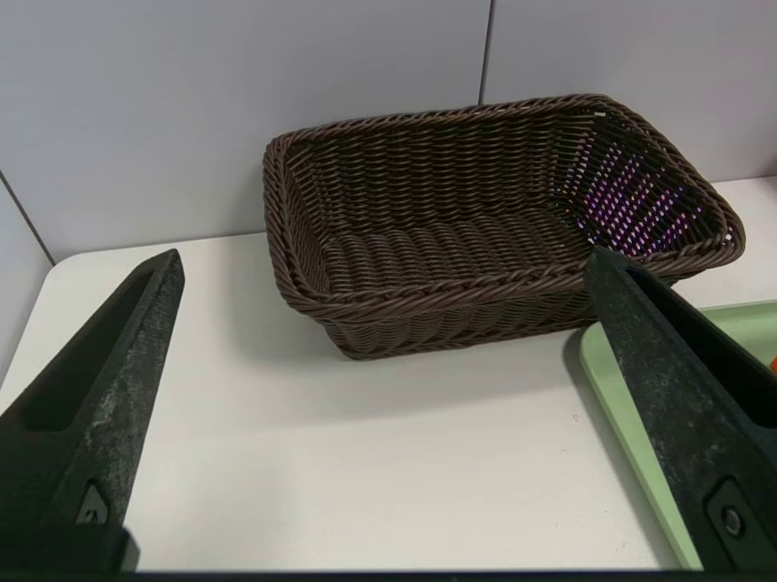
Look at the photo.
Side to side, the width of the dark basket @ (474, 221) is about seven inches.
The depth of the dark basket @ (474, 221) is nineteen inches.
